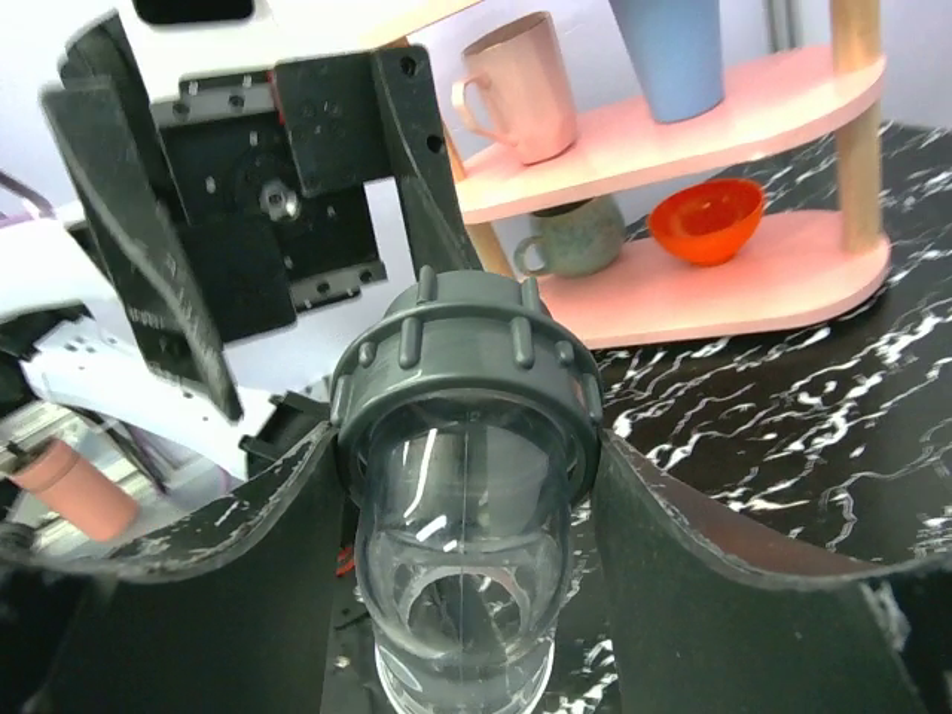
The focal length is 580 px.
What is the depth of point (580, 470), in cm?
13.0
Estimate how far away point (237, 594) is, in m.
0.08
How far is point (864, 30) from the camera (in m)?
0.41
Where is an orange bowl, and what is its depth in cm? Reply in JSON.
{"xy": [705, 222], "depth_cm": 60.7}
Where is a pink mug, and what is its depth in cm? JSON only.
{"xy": [521, 89], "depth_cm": 50.2}
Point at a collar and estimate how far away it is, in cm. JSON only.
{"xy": [464, 380], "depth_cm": 11.5}
